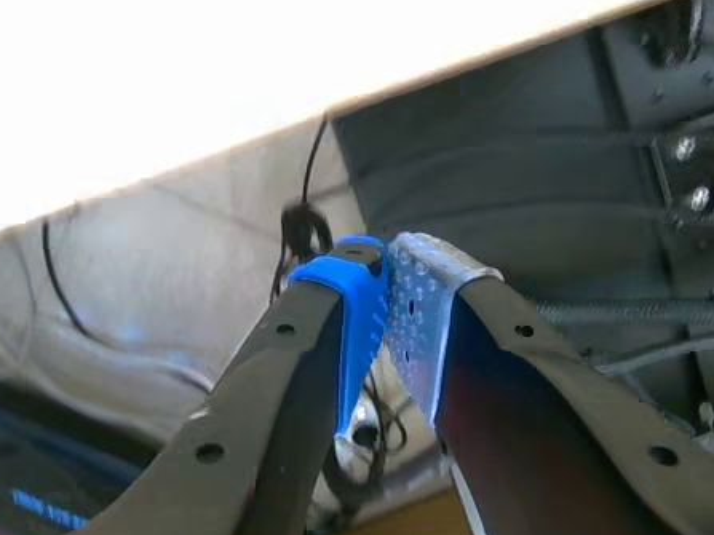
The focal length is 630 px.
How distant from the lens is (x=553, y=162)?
0.36 metres

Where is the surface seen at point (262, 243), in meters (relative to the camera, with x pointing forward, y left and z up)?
(0.860, 0.130, 0.033)

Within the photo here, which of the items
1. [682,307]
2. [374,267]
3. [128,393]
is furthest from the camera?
[128,393]

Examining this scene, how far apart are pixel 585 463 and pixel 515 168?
309 millimetres

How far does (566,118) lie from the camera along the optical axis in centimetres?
35.9

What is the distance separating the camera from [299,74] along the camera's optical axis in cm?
12.3

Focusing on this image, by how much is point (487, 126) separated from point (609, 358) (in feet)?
0.48

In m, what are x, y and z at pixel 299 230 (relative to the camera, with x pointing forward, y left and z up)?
(0.439, 0.040, 0.026)

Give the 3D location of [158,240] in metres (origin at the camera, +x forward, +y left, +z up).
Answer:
(0.850, 0.271, 0.037)

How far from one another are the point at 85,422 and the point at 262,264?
319 mm

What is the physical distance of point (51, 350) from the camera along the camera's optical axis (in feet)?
2.83

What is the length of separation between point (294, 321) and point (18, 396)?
2.839ft

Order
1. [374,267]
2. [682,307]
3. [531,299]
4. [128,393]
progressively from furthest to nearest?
1. [128,393]
2. [531,299]
3. [682,307]
4. [374,267]

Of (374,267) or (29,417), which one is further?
(29,417)

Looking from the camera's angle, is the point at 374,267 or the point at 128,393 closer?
the point at 374,267

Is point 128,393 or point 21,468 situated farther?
point 128,393

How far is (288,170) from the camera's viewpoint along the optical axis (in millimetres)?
846

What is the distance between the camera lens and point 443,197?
36.2cm

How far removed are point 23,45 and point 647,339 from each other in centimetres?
35.4

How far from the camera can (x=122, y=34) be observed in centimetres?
12.0

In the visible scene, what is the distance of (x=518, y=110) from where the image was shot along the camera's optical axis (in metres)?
0.36

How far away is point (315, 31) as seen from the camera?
0.12 m

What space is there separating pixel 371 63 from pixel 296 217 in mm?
334
